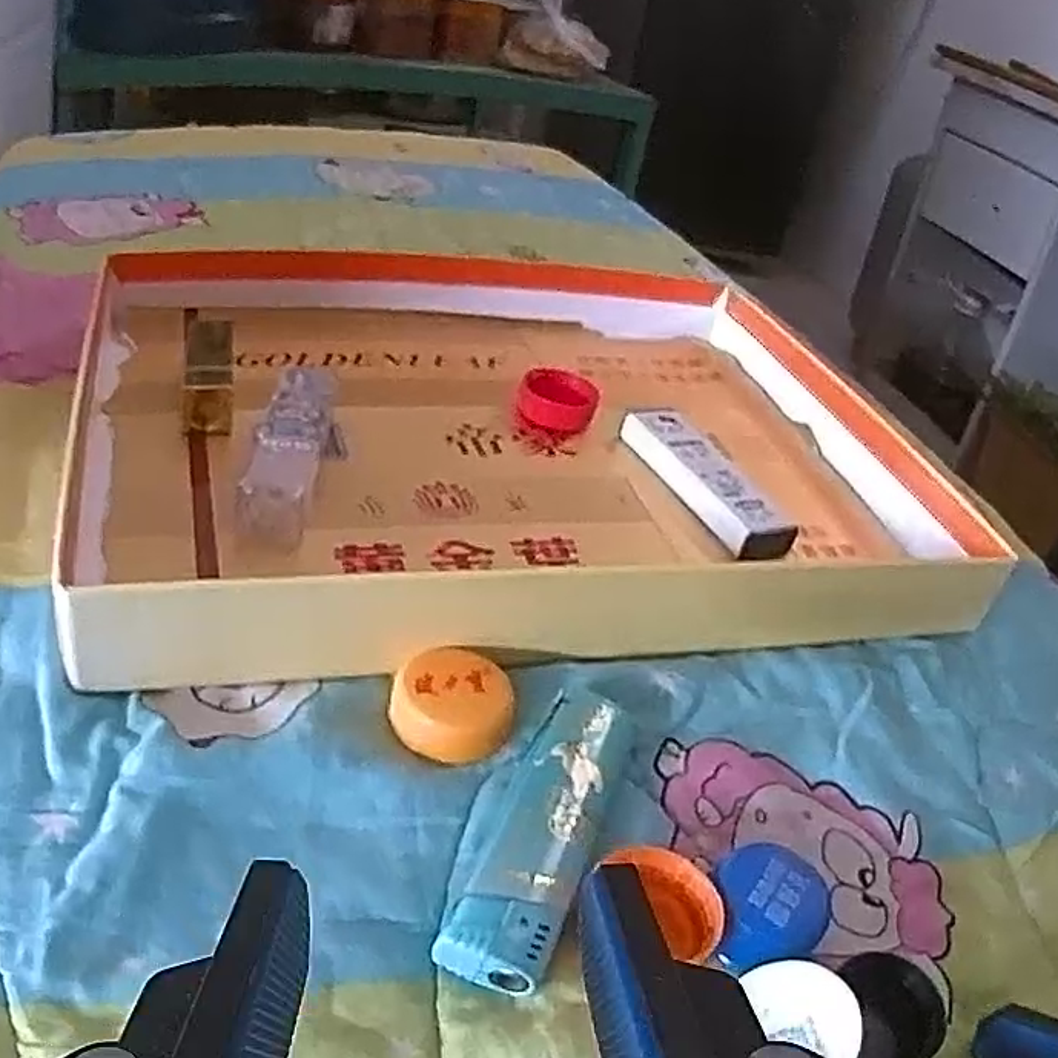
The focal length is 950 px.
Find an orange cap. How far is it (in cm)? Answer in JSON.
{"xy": [447, 694], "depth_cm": 22.8}
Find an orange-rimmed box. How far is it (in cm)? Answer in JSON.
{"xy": [455, 529], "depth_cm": 29.5}
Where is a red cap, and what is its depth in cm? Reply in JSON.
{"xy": [558, 404], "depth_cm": 34.2}
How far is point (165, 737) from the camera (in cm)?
21.4
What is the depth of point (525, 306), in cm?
42.2
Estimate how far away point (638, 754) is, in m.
0.24
